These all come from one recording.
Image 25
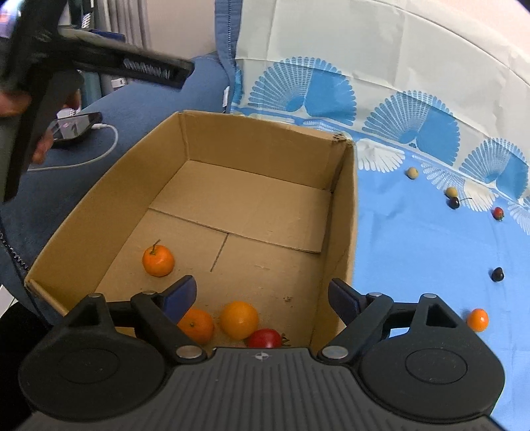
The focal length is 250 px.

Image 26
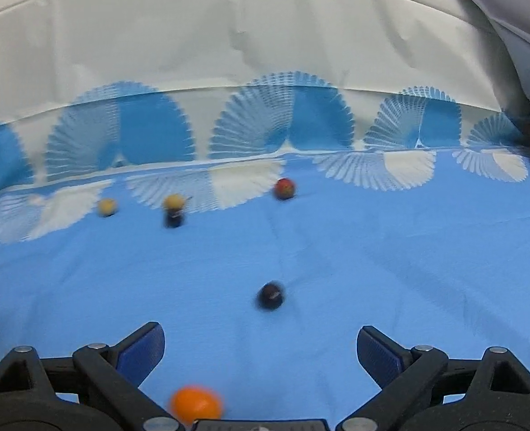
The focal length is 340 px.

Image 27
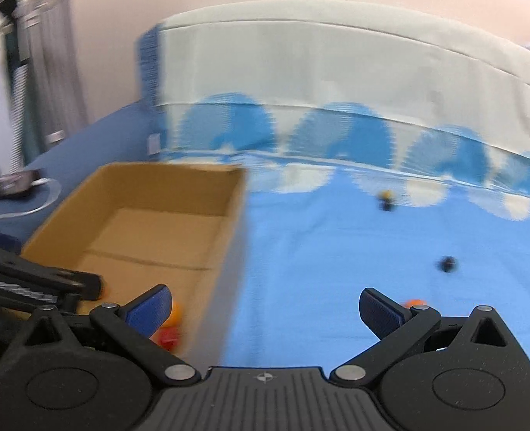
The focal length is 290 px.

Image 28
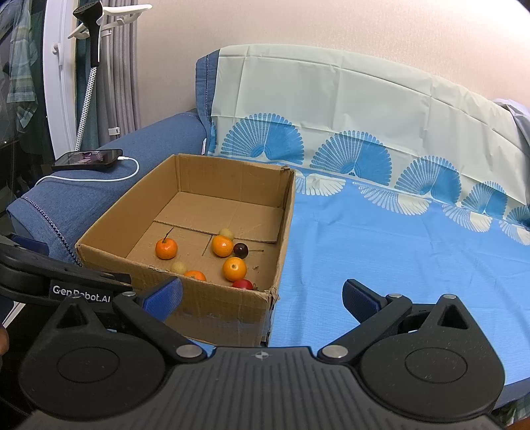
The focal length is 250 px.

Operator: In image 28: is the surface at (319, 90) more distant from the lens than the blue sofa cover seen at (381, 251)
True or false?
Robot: True.
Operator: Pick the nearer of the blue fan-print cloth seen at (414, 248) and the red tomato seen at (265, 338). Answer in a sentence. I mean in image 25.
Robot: Comparing the blue fan-print cloth seen at (414, 248) with the red tomato seen at (265, 338), the nearer to the camera is the red tomato.
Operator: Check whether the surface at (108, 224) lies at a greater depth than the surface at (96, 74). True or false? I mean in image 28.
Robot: False.
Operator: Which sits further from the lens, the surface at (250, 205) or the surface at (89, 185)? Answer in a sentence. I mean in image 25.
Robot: Comparing the surface at (89, 185) with the surface at (250, 205), the object at greater depth is the surface at (250, 205).
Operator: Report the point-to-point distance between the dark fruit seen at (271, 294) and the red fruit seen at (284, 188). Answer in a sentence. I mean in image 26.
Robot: The straight-line distance between the dark fruit seen at (271, 294) and the red fruit seen at (284, 188) is 7.8 inches.
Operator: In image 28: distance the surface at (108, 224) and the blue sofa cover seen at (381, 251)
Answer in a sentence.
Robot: The distance of the surface at (108, 224) from the blue sofa cover seen at (381, 251) is about 21.2 inches.
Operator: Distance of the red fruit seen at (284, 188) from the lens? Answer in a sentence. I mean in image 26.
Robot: From the look of it, the red fruit seen at (284, 188) is 19.1 inches from the camera.
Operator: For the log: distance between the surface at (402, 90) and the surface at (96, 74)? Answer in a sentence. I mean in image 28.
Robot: The 3D distance between the surface at (402, 90) and the surface at (96, 74) comes to 40.8 inches.
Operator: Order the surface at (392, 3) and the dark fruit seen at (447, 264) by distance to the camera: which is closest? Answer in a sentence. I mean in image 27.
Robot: Between the dark fruit seen at (447, 264) and the surface at (392, 3), the nearer to the camera turns out to be the dark fruit seen at (447, 264).
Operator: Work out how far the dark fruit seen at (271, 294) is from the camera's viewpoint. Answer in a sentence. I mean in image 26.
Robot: From the look of it, the dark fruit seen at (271, 294) is 12.9 inches from the camera.
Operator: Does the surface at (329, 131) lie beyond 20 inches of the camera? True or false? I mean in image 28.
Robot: True.
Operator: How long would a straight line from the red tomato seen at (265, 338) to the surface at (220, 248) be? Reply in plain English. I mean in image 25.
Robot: Straight-line distance, the red tomato seen at (265, 338) to the surface at (220, 248): 5.5 inches.
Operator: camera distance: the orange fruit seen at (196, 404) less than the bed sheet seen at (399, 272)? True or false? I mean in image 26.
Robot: True.
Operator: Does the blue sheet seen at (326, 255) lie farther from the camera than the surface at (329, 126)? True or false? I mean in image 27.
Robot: False.
